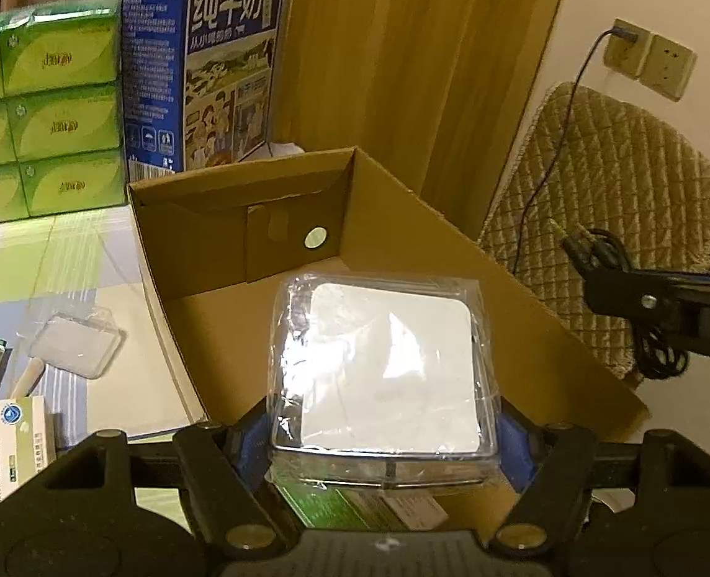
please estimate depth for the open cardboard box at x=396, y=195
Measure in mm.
It's roughly 379 mm from the lens.

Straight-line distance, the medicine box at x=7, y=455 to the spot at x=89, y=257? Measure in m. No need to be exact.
0.25 m or so.

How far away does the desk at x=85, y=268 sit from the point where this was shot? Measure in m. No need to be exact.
I'd estimate 0.42 m.

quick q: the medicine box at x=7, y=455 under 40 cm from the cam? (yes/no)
yes

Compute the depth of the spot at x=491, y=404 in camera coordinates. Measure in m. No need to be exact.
Somewhere near 0.13 m.

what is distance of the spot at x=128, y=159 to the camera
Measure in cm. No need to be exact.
Estimated at 50 cm.

